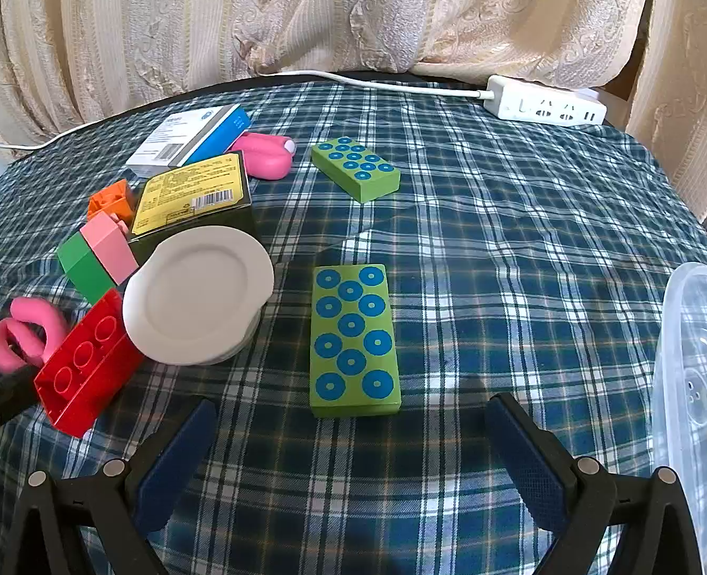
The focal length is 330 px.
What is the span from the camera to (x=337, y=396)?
102mm

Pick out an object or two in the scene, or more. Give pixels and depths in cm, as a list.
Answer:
- power strip (545, 108): 28.0 cm
- white dish (196, 301): 11.7 cm
- yellow label (193, 195): 14.5 cm

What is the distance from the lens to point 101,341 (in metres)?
0.104

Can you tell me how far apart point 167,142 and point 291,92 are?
186 millimetres

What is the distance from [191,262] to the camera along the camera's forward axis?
127mm

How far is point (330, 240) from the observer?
0.166m

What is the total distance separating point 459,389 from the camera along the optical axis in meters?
0.117

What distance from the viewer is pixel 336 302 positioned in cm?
12.5

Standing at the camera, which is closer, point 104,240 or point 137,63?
point 104,240

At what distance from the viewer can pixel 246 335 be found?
0.109 meters

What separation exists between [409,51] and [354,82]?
0.076 metres

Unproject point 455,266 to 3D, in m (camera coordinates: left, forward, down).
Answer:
(-0.050, 0.155, -0.011)

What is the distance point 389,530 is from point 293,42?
0.463 m

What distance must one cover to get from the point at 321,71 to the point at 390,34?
117 mm

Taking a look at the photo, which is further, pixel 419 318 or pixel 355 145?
pixel 355 145

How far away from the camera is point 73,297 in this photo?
0.475ft

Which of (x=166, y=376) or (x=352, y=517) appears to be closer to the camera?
(x=352, y=517)

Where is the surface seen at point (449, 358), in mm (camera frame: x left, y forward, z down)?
(-39, 125, 28)
